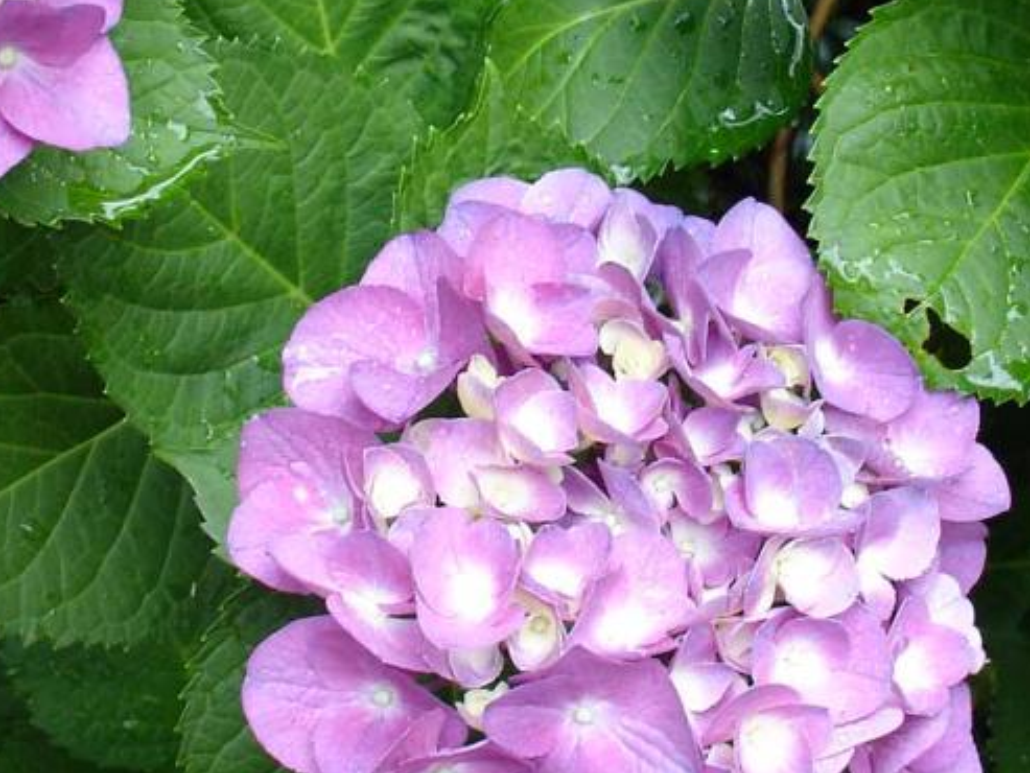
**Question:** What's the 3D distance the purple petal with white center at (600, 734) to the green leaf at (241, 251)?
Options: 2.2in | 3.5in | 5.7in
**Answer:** 5.7in

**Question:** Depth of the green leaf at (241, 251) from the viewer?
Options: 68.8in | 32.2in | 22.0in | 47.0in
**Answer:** 22.0in

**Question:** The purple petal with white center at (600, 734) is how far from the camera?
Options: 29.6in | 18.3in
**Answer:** 18.3in

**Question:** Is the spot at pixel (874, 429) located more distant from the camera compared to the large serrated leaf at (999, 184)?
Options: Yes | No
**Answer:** No

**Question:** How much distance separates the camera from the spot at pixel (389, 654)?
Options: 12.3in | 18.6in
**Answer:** 18.6in

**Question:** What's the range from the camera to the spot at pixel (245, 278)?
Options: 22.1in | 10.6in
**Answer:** 22.1in

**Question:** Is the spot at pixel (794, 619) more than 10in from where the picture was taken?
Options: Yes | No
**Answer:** Yes

